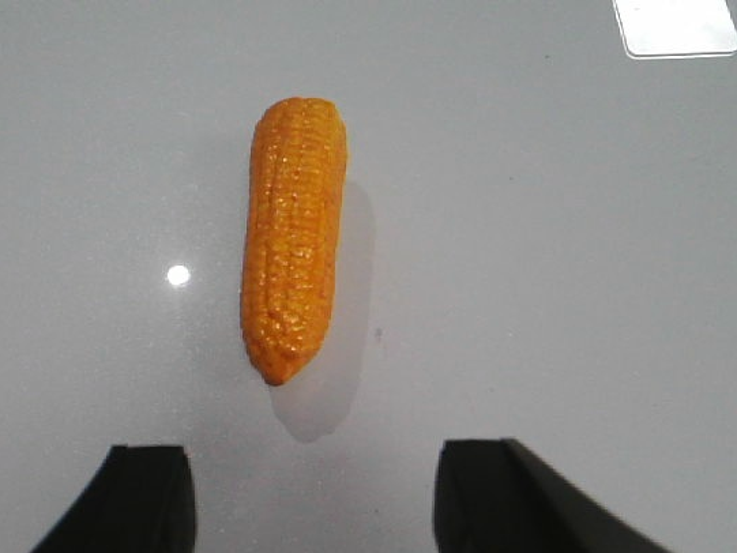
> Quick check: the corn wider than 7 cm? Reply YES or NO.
NO
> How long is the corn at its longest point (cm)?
13.0 cm
